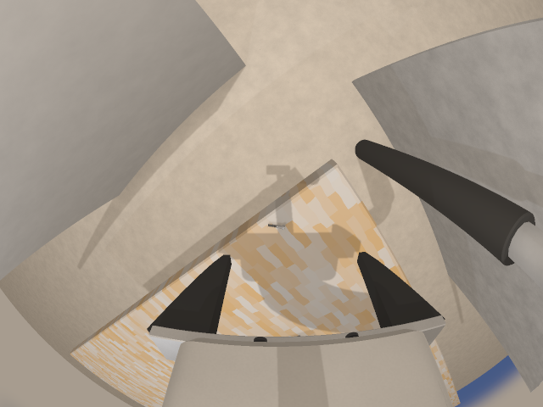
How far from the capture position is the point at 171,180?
102.6 centimetres

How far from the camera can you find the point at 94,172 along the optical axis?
1.884ft

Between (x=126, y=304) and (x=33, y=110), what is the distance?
1632 millimetres

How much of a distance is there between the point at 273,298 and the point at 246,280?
0.04m

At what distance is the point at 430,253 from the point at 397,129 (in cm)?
80.1

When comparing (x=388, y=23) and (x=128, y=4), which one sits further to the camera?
(x=388, y=23)

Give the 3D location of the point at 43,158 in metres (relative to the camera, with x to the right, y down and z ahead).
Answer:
(-0.435, -0.085, 0.294)

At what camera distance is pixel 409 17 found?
0.70 m

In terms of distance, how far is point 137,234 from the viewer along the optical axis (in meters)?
1.15

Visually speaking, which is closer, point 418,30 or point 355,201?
point 355,201

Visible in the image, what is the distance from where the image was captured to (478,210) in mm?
274

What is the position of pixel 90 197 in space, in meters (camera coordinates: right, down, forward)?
(-0.673, -0.024, 0.697)

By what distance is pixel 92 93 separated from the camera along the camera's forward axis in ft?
0.96

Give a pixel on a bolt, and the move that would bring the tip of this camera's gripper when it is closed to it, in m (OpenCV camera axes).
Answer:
(277, 226), offset (-0.009, -0.012, 0.082)

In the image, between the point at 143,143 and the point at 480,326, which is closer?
the point at 143,143

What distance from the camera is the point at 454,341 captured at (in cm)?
147.5

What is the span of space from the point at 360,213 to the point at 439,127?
477 mm

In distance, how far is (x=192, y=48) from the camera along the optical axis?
0.43 m
